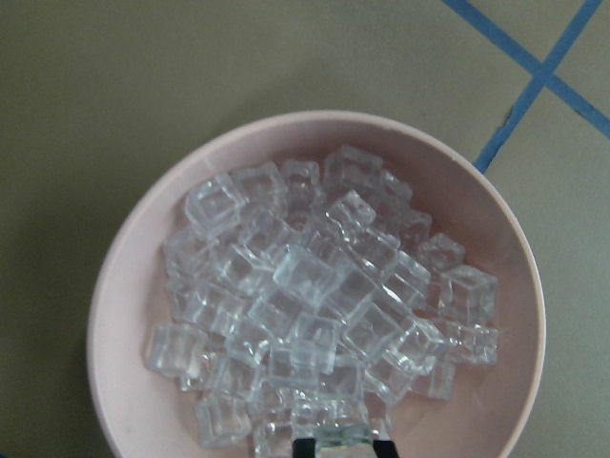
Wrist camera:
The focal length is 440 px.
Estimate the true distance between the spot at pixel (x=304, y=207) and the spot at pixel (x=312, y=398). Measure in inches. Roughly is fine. Approx. 4 in.
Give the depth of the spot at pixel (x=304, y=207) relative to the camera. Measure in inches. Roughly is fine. Approx. 9 in.
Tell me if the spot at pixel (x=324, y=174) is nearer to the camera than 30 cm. Yes.
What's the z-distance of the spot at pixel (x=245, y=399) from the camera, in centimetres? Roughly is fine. Approx. 24 cm.
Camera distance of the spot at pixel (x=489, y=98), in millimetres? Approx. 293 mm.
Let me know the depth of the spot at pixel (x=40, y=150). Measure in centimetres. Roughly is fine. Approx. 26 cm.
